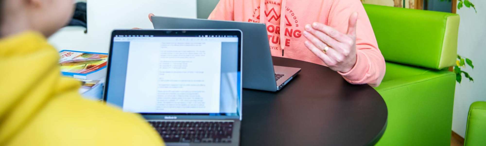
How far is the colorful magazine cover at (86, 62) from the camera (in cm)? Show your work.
Edge pixels: (60, 61), (106, 64)
Actual span: about 13.2 cm
Apparent span = sqrt((106 - 60)^2 + (64 - 61)^2) = 46 px
Focal length: about 400 px
Distance = focal length * actual span / apparent span = 400 * 13.2 / 46 = 114.8 cm
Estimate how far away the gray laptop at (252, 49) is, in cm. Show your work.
Edge pixels: (159, 16), (273, 91)
Actual span: about 35.1 cm
Apparent span = sqrt((273 - 159)^2 + (91 - 16)^2) = 136 px
Distance = focal length * actual span / apparent span = 400 * 35.1 / 136 = 103.2 cm
